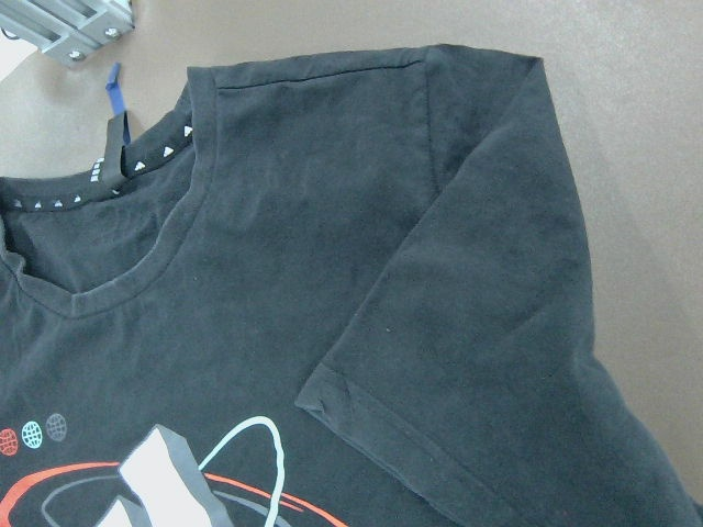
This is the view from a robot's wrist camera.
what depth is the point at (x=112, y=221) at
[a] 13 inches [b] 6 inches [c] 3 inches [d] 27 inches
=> a
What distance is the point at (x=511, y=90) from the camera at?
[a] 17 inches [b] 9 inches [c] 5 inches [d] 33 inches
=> b
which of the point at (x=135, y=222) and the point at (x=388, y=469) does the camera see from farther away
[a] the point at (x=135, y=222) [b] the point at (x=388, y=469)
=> a
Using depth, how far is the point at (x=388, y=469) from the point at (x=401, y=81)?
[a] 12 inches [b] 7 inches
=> b
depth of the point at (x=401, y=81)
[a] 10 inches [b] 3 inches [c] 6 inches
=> a
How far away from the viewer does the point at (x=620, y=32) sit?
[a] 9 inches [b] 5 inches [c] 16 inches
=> a
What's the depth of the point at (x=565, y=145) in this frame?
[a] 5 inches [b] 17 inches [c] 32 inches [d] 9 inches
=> d
